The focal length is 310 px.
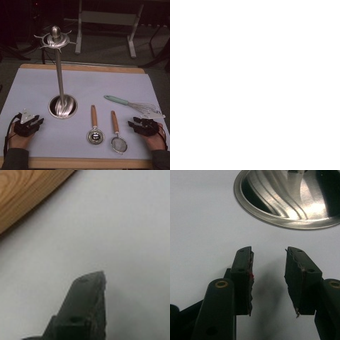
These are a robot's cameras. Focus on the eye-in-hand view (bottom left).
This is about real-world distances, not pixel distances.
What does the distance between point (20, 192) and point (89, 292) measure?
0.229ft

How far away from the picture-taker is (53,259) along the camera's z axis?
0.449 feet

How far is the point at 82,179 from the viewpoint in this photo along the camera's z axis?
0.163 m

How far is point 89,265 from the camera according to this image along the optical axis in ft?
0.437

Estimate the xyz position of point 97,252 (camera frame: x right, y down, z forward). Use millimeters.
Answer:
(6, -1, 136)

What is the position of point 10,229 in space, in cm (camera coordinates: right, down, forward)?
(-3.3, -1.1, 14.9)

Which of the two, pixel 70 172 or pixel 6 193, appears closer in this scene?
pixel 6 193

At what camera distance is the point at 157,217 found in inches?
5.64

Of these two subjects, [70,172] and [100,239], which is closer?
[100,239]

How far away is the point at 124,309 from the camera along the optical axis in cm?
11.9

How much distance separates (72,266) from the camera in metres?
0.134

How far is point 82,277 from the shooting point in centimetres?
9.6

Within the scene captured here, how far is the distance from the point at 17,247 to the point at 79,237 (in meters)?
0.027

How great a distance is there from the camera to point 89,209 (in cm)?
15.1

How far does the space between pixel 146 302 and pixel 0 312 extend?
2.26 inches

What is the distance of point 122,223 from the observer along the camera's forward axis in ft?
0.471

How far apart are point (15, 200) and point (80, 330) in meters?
0.083

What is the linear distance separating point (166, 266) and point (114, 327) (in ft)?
0.113

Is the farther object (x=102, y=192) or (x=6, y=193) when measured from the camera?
(x=102, y=192)

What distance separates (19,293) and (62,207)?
47 mm

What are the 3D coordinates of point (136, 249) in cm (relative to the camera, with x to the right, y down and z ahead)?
(2.3, -0.2, 13.5)
